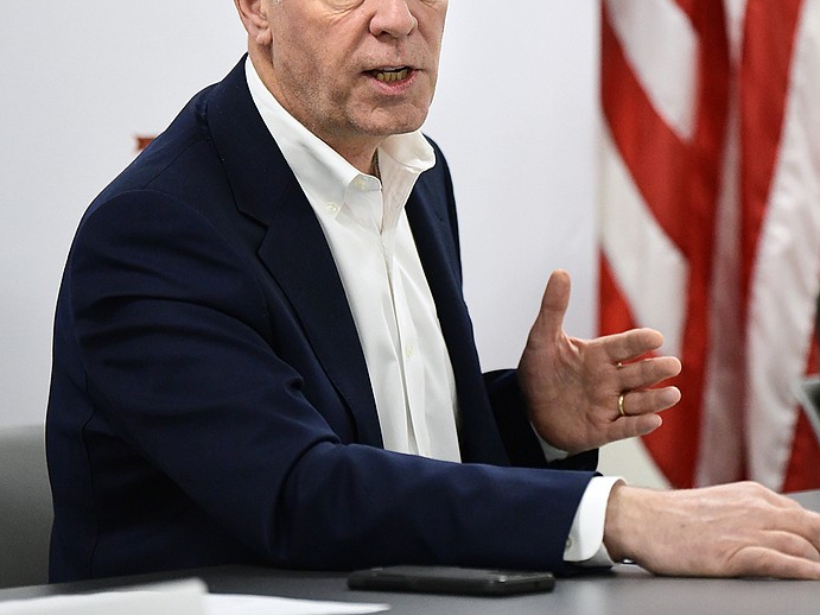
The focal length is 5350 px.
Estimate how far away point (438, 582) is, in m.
3.712
